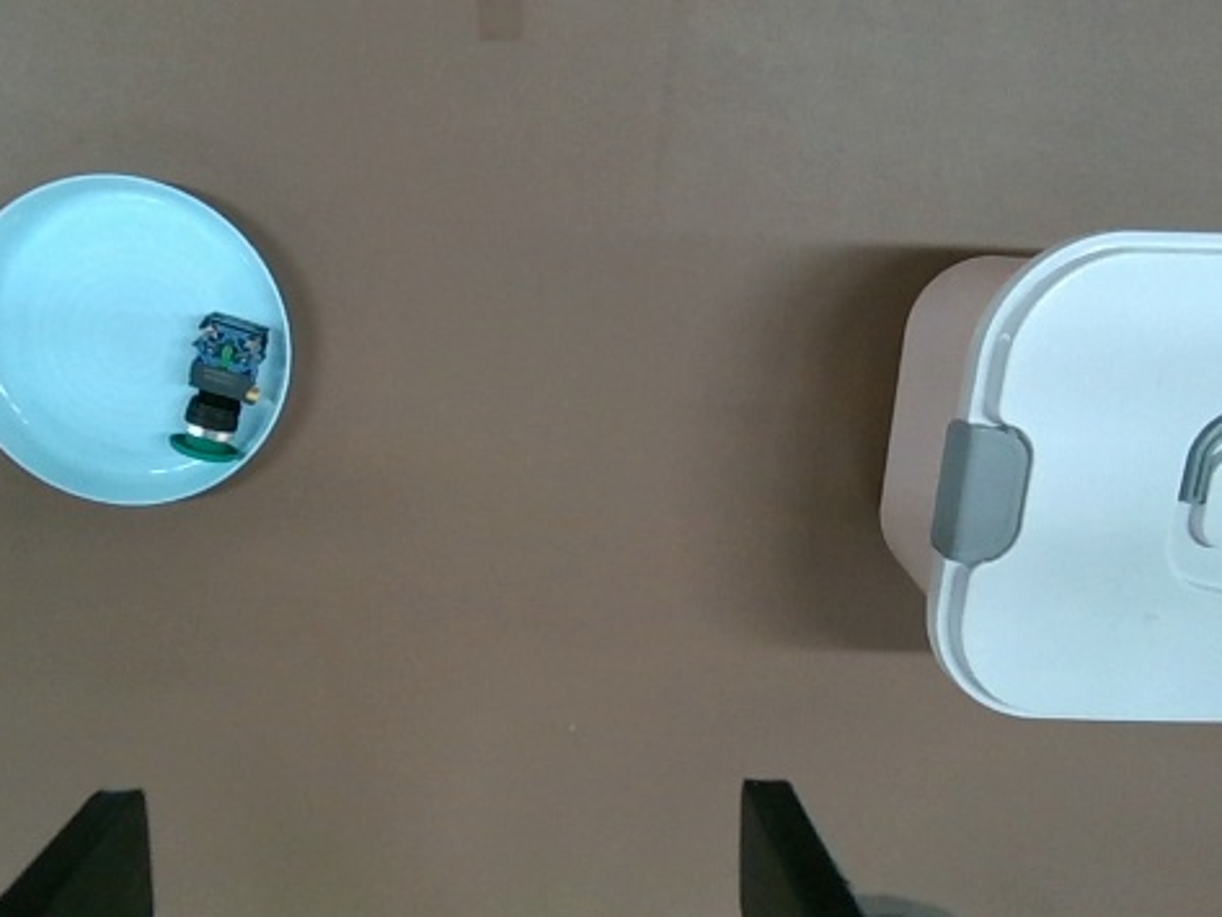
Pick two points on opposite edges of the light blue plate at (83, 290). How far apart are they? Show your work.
True size ≈ 18.1 cm
Edge pixels: (120, 176), (120, 502)
Size in pixels = 502 − 176 = 326 px
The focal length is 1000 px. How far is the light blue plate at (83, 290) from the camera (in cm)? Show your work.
Distance = focal length × true size / size in pixels = 1000 × 18.1 / 326 = 55.5 cm
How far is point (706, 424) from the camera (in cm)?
59.5
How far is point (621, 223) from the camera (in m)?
0.561
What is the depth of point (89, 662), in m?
0.613
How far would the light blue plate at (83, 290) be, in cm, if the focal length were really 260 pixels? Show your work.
Distance = focal length × true size / size in pixels = 260 × 18.1 / 326 = 14.4 cm
